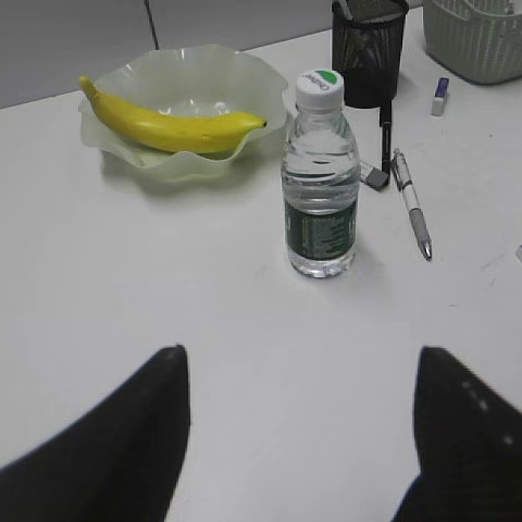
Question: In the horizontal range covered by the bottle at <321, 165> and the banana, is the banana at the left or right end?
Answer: Left

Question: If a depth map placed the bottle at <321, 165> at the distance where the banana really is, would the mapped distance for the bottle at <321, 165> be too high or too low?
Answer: Too high

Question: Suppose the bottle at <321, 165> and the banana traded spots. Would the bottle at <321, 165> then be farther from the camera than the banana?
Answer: Yes

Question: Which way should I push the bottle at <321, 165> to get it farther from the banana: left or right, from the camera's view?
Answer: Right

